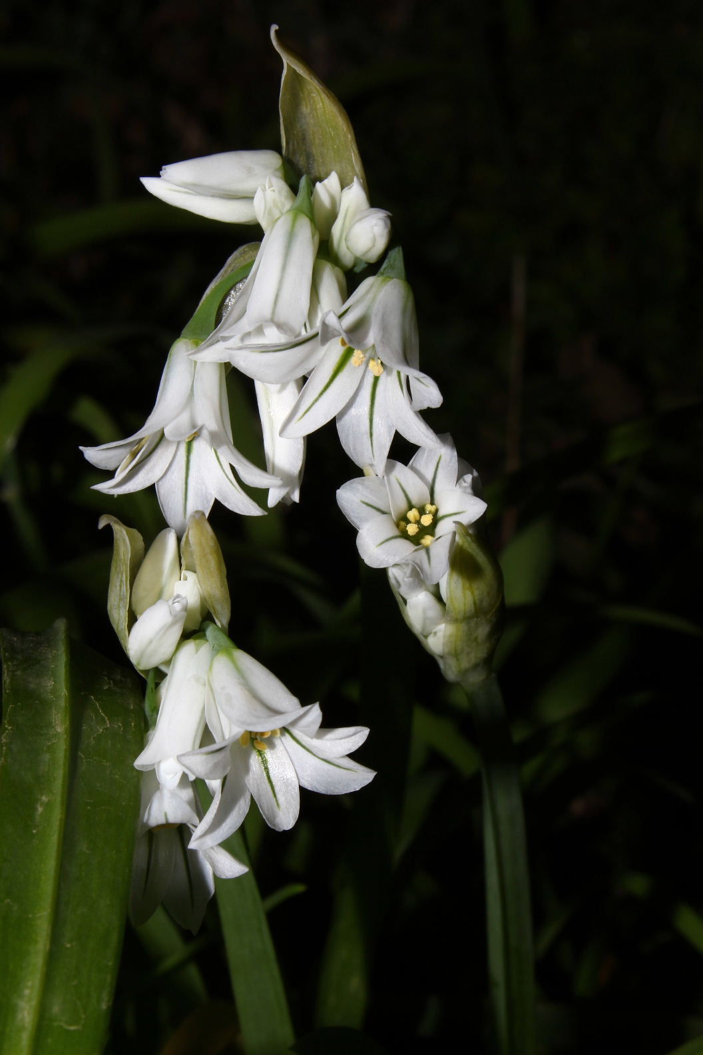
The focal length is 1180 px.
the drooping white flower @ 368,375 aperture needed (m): 0.019
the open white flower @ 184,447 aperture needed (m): 0.021
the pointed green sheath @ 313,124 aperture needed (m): 0.007
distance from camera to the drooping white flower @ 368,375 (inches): 5.3
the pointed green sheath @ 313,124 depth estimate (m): 0.127
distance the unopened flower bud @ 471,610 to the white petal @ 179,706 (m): 0.031
